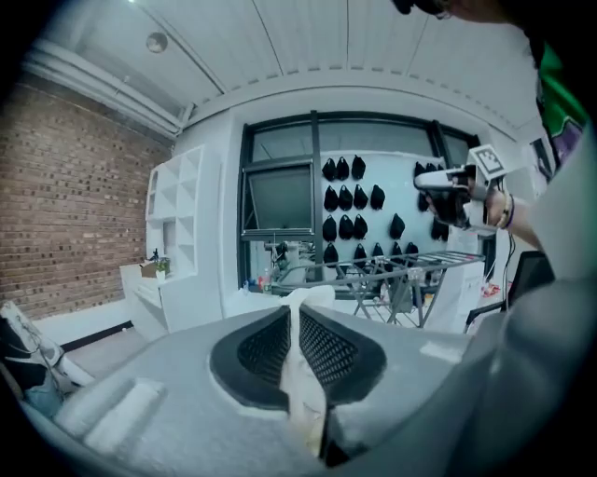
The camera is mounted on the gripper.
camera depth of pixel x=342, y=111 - 1.37 meters.
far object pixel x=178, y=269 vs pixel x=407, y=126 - Pixel x=407, y=126.
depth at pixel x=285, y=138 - 1.67 meters.
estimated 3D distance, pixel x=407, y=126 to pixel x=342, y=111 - 0.93 meters.
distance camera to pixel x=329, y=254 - 1.43 meters.
